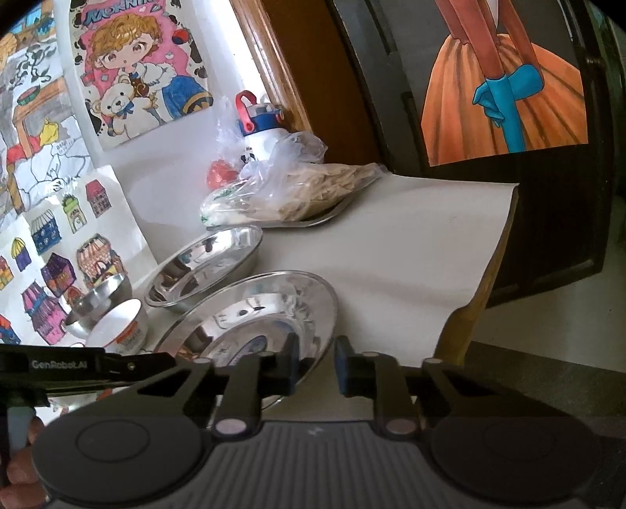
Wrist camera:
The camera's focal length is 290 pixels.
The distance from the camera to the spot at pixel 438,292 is 191 mm.
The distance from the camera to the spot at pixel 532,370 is 652 mm.
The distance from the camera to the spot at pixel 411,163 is 698 mm.
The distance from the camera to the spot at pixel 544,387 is 588 mm.
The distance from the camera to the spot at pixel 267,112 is 489 mm.
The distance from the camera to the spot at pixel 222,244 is 373 mm.
